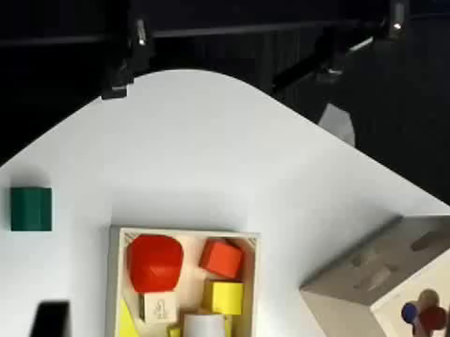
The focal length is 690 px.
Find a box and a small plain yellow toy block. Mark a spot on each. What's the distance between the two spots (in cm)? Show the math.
Box: at (192, 238), depth ≈ 66.6 cm
Small plain yellow toy block: at (226, 292), depth ≈ 64.8 cm
Offset across the image ≈ 5.9 cm
Depth offset = 66.6 - 64.8 = 1.8 cm
Total distance = √(offset across the image² + depth offset²) = √(5.9² + 1.8²) = 6.2 cm
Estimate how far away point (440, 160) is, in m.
1.585
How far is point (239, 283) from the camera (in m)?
0.648
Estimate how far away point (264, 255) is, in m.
0.693
